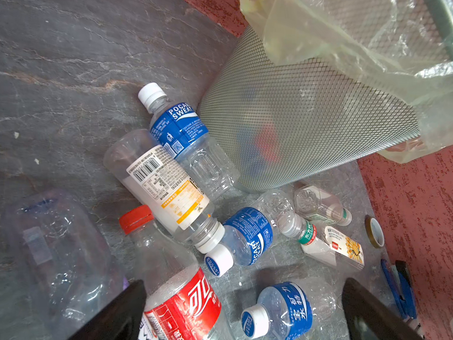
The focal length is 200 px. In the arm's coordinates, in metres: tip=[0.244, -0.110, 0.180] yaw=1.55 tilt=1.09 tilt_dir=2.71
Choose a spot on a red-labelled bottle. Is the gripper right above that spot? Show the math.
Red-labelled bottle: pixel (183, 307)
Spot straight below the gripper: (160, 292)
Gap right in the picture ~ 0.020 m
Gap up in the picture ~ -0.012 m
Picture right, in the arm's axes = (cos(yaw), sin(yaw)) = (cos(1.55), sin(1.55)) = (0.021, 1.000)
Picture up, in the arm's axes = (-sin(yaw), cos(yaw)) = (-1.000, 0.021)
Move = gap right * picture right + gap up * picture up = 0.020 * (0.021, 1.000) + (-0.012) * (-1.000, 0.021) = (0.012, 0.020) m
Goal = tip + move = (0.244, -0.110) + (0.012, 0.020) = (0.256, -0.090) m
Distance to move = sqrt(0.012**2 + 0.020**2) = 0.023 m
Lined up (within 0.02 m)? 0.023 >= 0.02, so no
